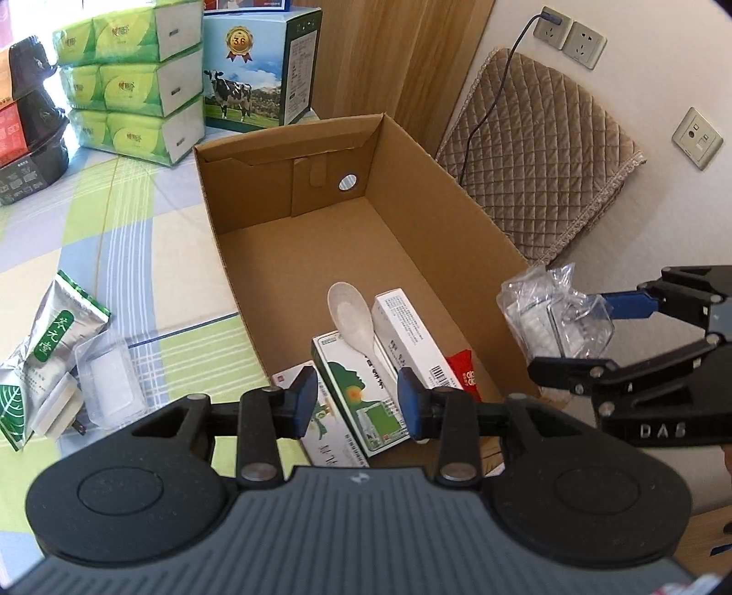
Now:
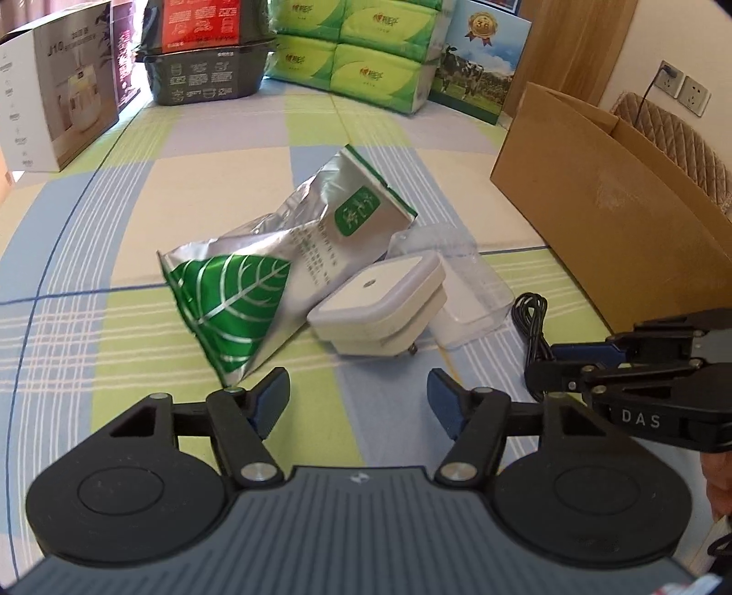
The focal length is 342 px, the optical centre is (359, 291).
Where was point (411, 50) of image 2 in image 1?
[150, 110]
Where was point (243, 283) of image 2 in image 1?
[7, 398]
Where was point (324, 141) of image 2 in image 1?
[84, 234]
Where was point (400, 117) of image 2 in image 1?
[164, 172]
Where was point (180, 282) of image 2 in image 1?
out of view
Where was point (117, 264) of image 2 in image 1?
out of view
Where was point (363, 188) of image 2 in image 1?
[62, 312]
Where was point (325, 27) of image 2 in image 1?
[95, 101]
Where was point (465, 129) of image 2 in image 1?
hidden
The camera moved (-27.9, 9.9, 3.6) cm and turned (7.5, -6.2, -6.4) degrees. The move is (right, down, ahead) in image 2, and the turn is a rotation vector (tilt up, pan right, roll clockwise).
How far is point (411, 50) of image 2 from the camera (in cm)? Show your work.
In image 1: (150, 110)
Lens distortion: too large to triangulate
Estimated depth ≈ 36.5 cm
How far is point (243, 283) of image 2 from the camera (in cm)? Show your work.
In image 1: (7, 398)
Lens distortion: too large to triangulate
Estimated depth ≈ 17.2 cm
